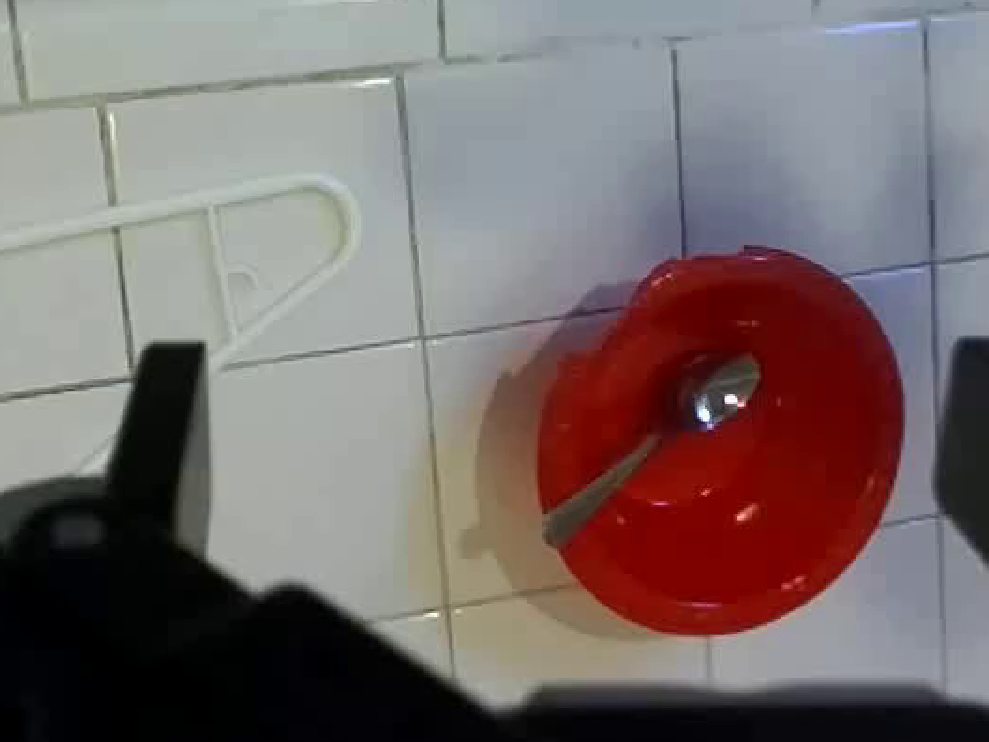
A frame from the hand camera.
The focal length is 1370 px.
Can the hand, opened 10 cm, get around the red bowl at pixel (802, 496)? Reply YES or NO. NO
